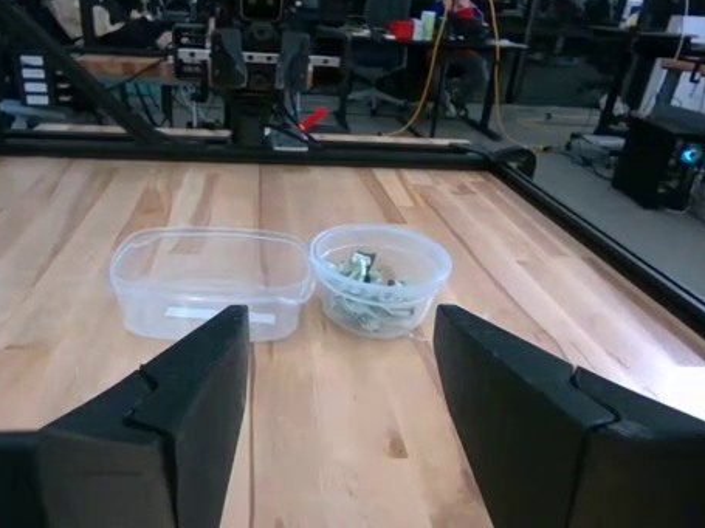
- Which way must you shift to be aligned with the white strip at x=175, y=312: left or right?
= left
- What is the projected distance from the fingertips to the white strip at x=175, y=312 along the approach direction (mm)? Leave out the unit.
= 223
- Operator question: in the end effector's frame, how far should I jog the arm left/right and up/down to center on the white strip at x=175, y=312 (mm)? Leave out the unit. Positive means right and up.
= -102, -112
